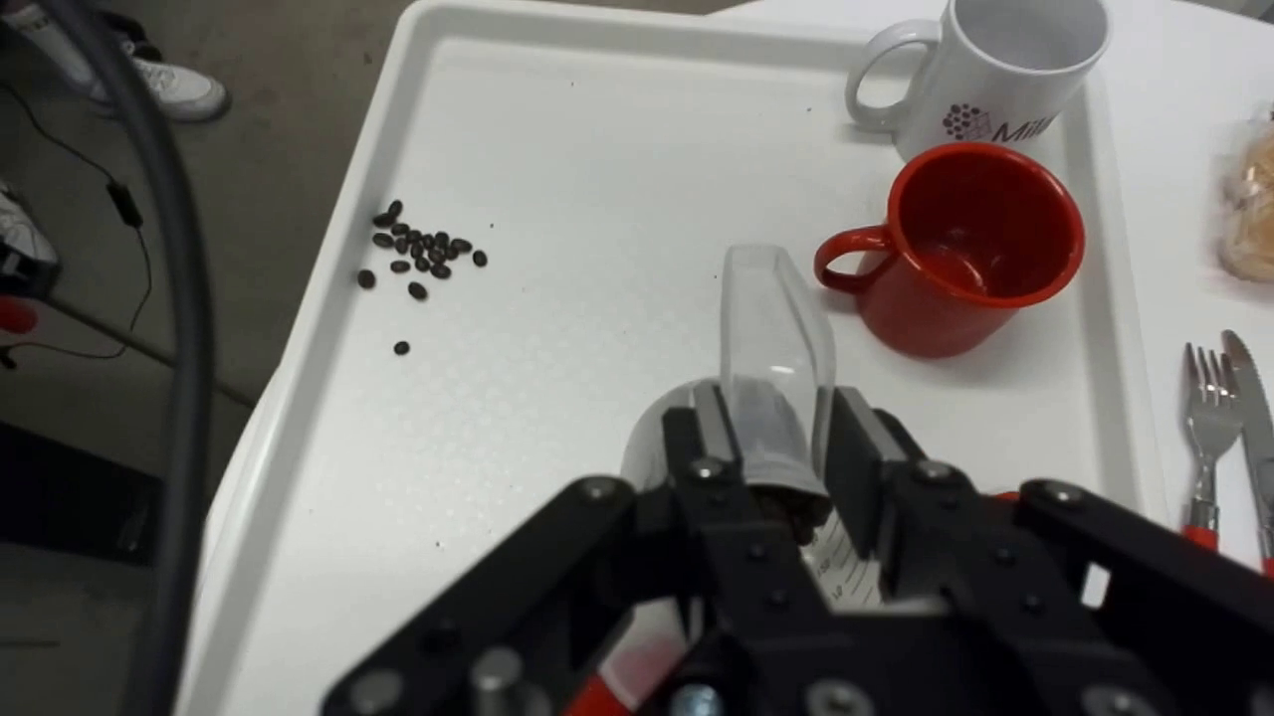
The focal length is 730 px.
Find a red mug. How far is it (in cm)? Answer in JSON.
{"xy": [975, 245], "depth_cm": 40.9}
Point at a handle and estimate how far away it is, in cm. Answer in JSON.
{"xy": [864, 240], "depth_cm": 36.2}
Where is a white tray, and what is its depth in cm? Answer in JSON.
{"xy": [634, 135], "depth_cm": 46.6}
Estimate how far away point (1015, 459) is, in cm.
38.2
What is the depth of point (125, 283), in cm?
127.4
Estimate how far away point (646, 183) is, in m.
0.45
